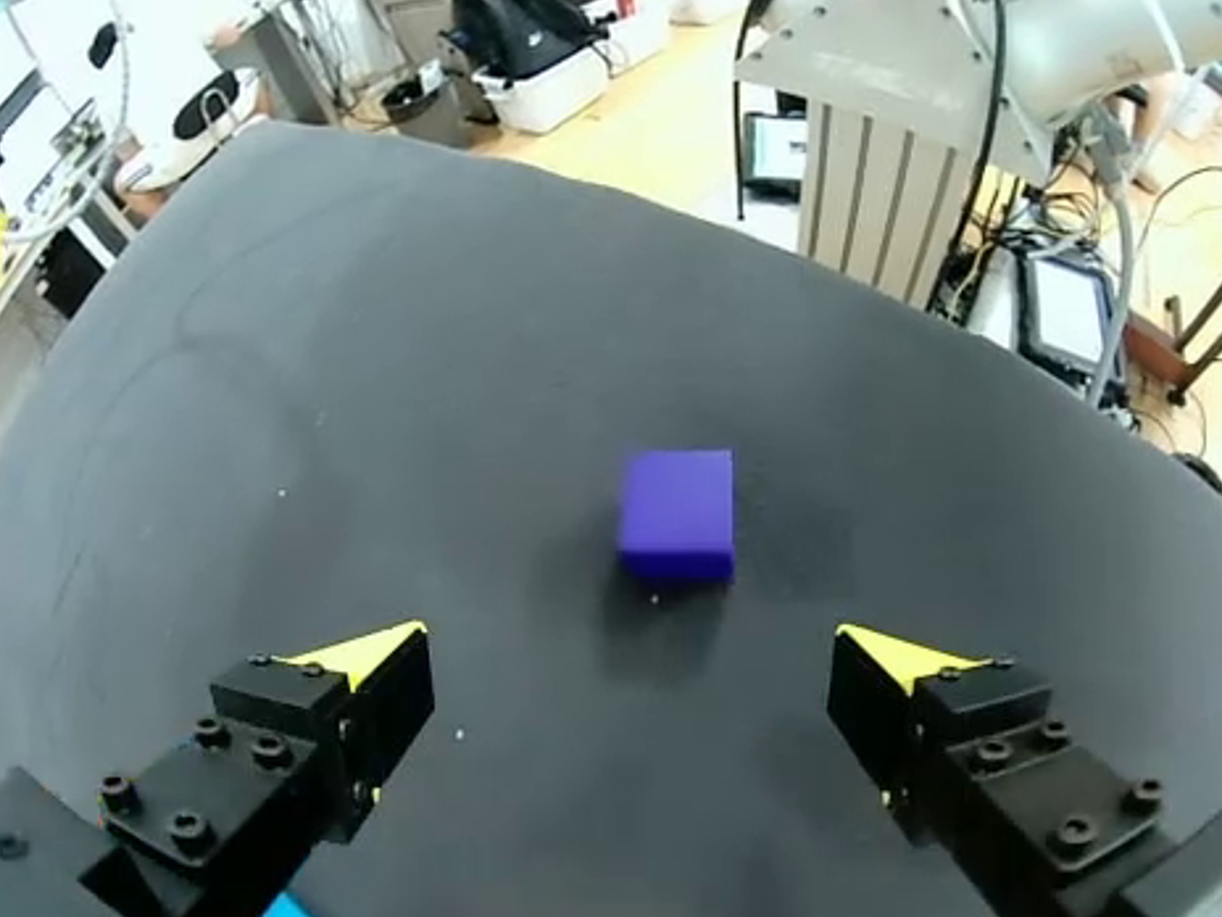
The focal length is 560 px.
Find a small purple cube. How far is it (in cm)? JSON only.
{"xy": [675, 491], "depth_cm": 15.0}
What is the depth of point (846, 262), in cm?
55.6
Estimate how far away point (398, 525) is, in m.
0.19
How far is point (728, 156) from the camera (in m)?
1.41
